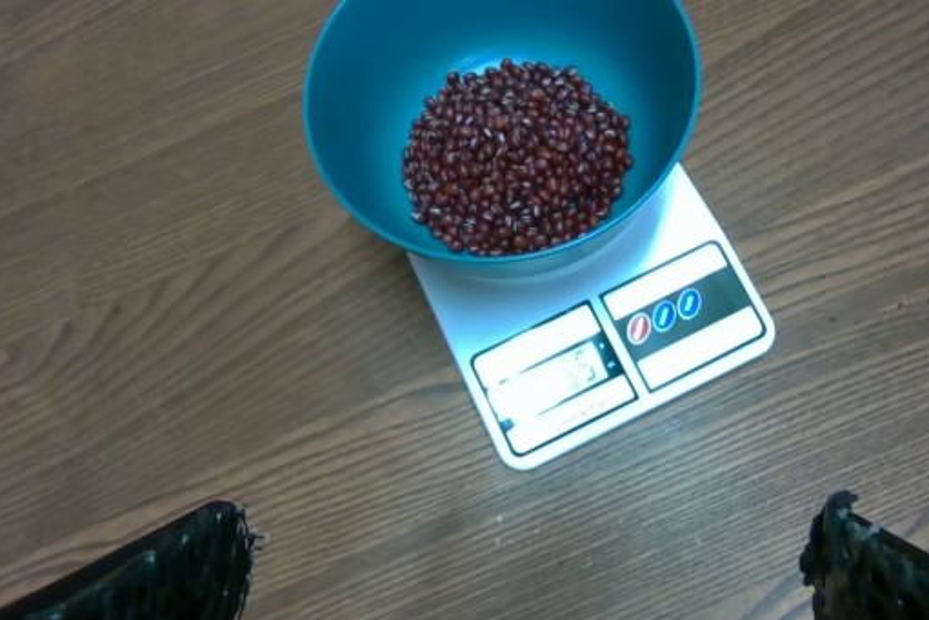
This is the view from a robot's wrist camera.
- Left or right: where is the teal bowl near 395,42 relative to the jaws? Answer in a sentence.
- Relative to the gripper, the teal bowl near 395,42 is on the left.
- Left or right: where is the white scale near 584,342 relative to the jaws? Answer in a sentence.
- Relative to the gripper, the white scale near 584,342 is on the right.
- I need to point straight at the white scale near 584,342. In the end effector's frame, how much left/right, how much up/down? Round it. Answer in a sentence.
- The sideways and vertical offset from the gripper's axis to the white scale near 584,342 is 2cm right and 6cm down.
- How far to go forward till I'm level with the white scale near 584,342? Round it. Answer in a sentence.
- The forward offset of the white scale near 584,342 from the gripper's fingertips along the approach axis is 19cm.
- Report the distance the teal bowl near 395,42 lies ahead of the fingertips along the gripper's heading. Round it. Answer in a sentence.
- The approach depth from the fingertips to the teal bowl near 395,42 is about 25cm.
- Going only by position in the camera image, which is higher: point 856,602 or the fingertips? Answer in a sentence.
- The fingertips are higher in the camera image.
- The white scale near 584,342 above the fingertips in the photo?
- Yes.
